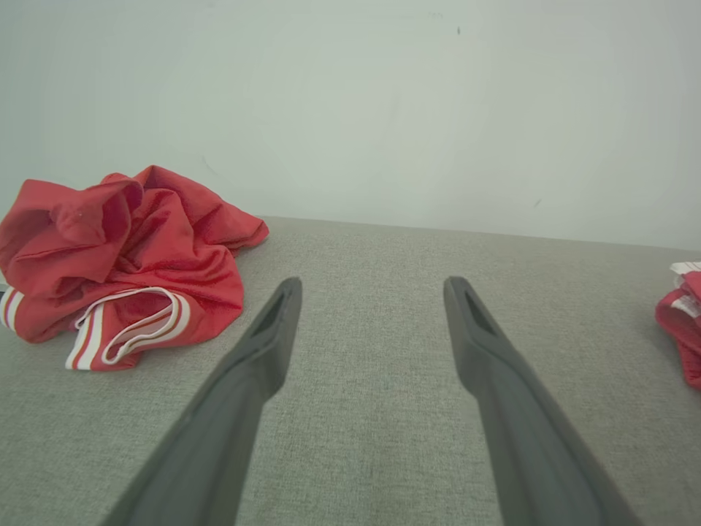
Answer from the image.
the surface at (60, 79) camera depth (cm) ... 57
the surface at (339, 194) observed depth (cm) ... 61
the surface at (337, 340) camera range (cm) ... 26
